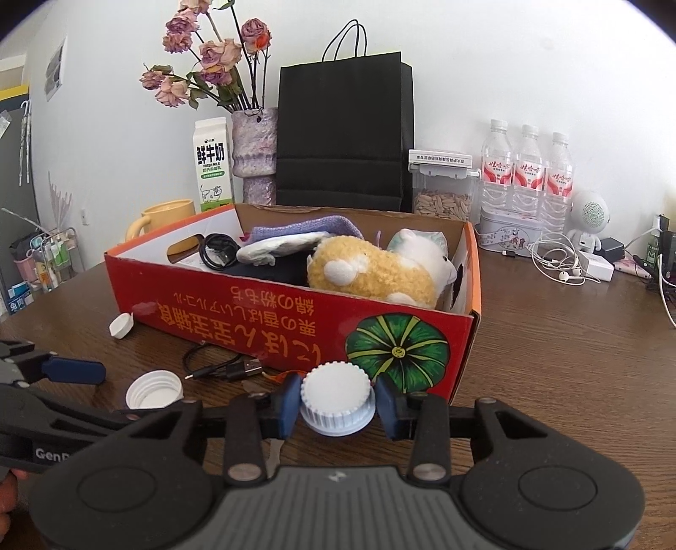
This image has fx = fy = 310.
Operator: nearer the camera? the ridged white lid at x=337, y=400 or pixel x=137, y=526
Robot: pixel x=137, y=526
Operator: nearer the camera? the red cardboard box at x=262, y=321 or pixel x=394, y=320
Robot: pixel x=394, y=320
Operator: nearer the camera? pixel x=442, y=204 or pixel x=361, y=263
Robot: pixel x=361, y=263
Operator: nearer the camera? pixel x=143, y=293 or pixel x=526, y=132
Robot: pixel x=143, y=293
Operator: Depth to pixel x=573, y=268, please. In cm, please.
Robot: 38.1 centimetres
Operator: How far does pixel x=143, y=293 sit from pixel x=573, y=268? In cm, please.
Robot: 55.0 centimetres
